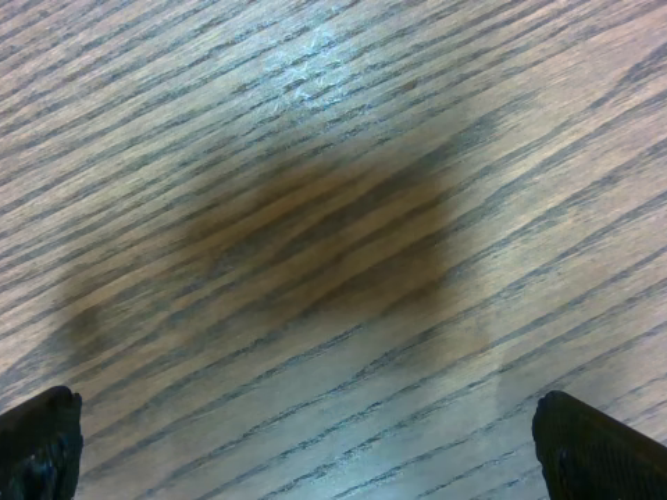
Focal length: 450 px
Question: In this picture, how far from the camera is the surface at (502, 235)?
Answer: about 11.0 cm

Question: Judging from the image, how far is the surface at (635, 382) from the surface at (392, 160)?
Answer: about 8.5 cm

Question: distance from the surface at (338, 140) to the surface at (323, 202)?
Answer: about 1.5 cm

